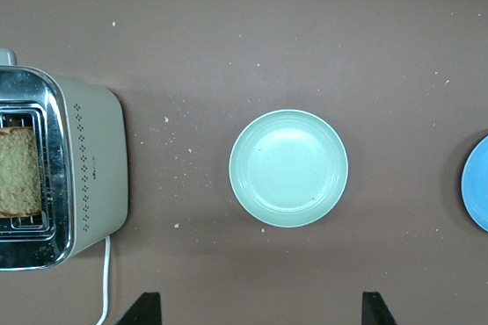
Query: Right or left: which direction should I push the silver pop-up toaster to close its gap with the photo's centre line?
Result: Right.
Query: If a printed copy of the photo were rotated by 180 degrees once, where would the silver pop-up toaster be, right or left?
Result: Right.
